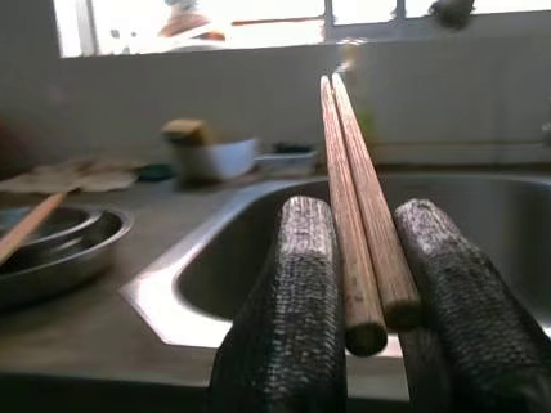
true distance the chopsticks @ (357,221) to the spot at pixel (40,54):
0.923 m
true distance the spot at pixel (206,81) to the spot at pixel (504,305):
0.800 m
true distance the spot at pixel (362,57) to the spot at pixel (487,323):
0.733 m
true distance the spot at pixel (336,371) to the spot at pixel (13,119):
0.999 m
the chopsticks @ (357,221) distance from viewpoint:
0.100 m
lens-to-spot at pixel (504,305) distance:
0.066 m
